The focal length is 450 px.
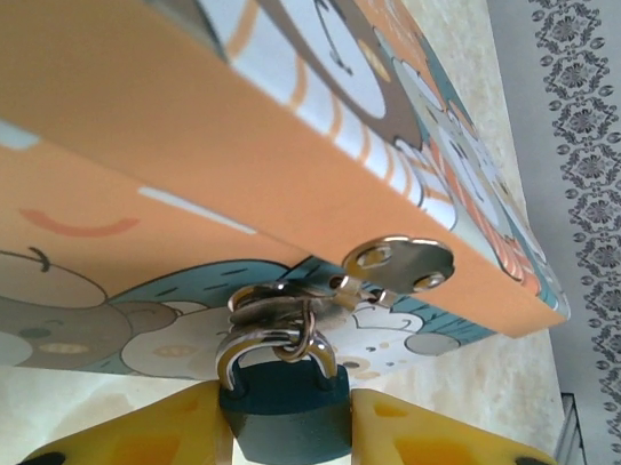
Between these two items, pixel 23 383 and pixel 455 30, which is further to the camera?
pixel 455 30

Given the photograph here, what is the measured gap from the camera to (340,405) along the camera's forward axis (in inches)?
3.20

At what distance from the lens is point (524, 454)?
0.066 metres

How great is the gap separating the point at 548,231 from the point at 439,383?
41.7 cm

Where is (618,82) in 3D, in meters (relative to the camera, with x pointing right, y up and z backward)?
(0.376, 0.183, -0.572)

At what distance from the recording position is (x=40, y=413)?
113mm

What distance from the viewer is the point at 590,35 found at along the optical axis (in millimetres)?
581

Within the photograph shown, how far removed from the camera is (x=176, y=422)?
0.237 ft

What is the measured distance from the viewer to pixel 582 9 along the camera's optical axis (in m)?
0.582

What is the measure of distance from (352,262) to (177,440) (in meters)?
0.039

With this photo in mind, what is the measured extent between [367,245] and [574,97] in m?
0.653

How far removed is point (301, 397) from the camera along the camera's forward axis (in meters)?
0.081

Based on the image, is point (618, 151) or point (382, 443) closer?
point (382, 443)

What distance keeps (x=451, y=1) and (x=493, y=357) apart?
34.7 cm

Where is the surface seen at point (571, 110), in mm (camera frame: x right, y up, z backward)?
(338, 158, -603)

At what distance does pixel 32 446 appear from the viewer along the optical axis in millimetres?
111

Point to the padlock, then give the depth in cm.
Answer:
(287, 411), 7.8 cm

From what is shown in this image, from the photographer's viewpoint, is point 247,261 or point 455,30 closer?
point 247,261
